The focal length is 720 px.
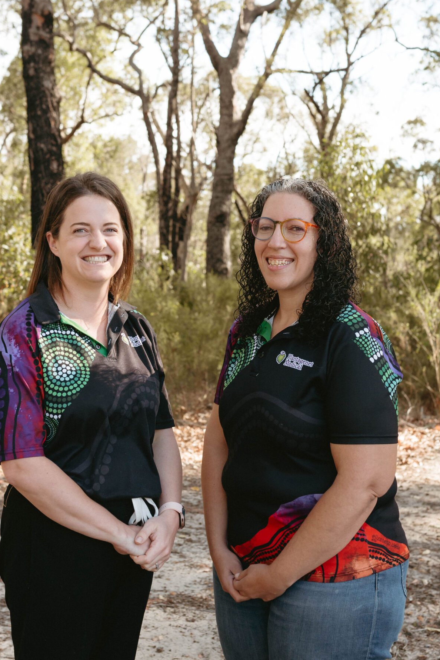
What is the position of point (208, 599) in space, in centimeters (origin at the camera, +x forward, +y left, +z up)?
(393, 6, -145)

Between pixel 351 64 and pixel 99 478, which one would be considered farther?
pixel 351 64

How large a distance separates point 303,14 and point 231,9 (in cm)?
703

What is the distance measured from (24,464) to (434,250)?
1160 cm

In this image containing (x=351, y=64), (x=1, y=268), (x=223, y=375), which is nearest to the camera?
(x=223, y=375)

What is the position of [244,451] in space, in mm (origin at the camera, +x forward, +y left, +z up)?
(1703, -56, -284)

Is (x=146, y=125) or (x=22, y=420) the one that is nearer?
(x=22, y=420)

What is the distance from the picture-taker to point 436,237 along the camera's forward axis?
1640cm

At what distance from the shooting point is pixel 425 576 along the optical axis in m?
4.26

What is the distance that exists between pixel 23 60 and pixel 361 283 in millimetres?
5144

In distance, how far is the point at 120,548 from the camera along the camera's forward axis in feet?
5.70

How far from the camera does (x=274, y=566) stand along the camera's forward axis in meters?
1.60

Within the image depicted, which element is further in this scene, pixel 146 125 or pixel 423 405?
pixel 146 125

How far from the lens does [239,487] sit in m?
1.71

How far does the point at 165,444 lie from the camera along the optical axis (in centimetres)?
204

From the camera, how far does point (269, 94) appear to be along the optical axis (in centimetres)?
2677

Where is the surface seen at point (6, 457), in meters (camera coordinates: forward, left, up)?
(1.62, 0.48, -0.29)

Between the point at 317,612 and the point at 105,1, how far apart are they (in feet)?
63.4

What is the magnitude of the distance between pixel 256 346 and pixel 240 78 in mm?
16806

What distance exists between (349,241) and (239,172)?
26591 millimetres

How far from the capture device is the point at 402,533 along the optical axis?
170cm

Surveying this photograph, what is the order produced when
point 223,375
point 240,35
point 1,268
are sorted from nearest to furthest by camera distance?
point 223,375, point 1,268, point 240,35

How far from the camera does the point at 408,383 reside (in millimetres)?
8926
